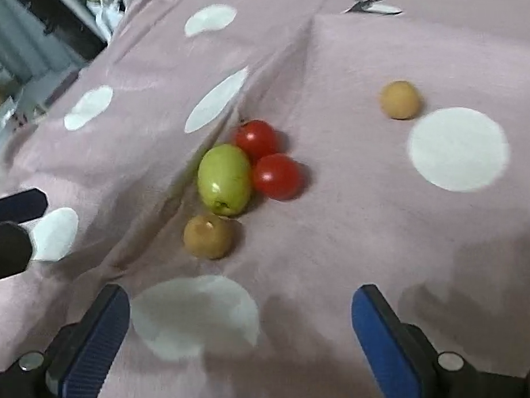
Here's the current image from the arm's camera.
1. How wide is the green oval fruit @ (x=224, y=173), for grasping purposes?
About 3.2 centimetres.
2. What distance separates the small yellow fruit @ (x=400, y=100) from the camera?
About 21.1 centimetres.
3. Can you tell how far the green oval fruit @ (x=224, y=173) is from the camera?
About 20.8 centimetres.
